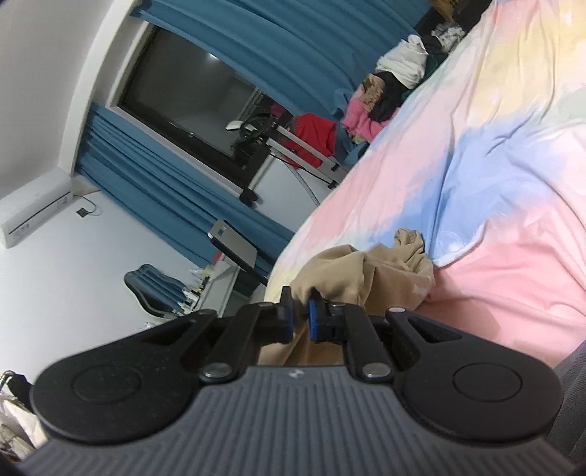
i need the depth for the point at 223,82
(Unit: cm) Close to 177.1 cm.
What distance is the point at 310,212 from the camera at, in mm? Its depth is about 2098 mm.
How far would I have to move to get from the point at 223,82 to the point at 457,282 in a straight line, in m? Straight line: 2.024 m.
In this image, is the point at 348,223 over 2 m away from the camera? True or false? False.
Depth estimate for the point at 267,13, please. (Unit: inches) 51.7 in from the camera.
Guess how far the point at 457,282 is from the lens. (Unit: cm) Looks like 28.0 cm.
